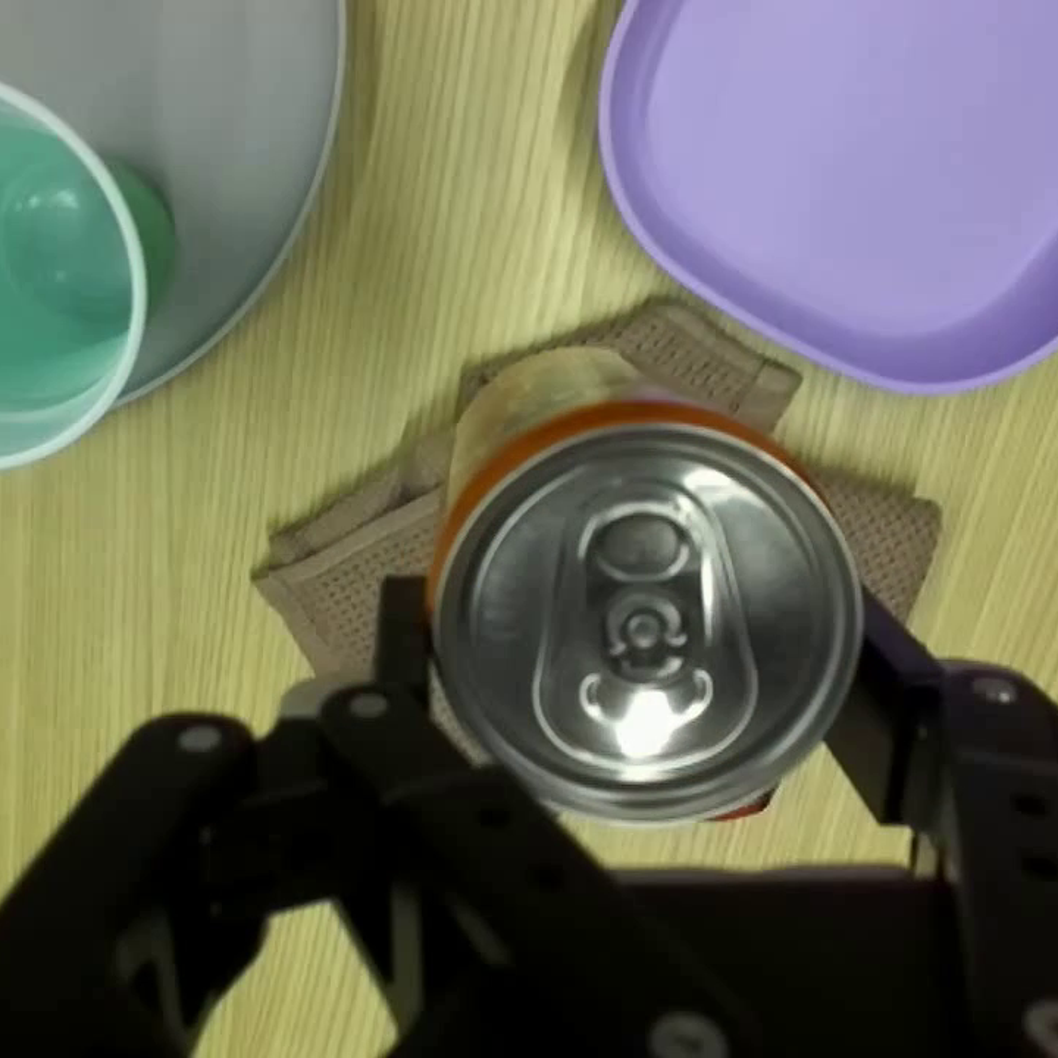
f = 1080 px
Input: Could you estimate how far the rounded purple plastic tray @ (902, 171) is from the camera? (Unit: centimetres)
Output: 36.4 cm
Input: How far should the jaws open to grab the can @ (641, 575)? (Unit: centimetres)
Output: 5.6 cm
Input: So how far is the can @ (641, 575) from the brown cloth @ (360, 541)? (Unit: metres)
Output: 0.251 m
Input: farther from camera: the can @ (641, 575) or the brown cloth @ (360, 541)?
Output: the brown cloth
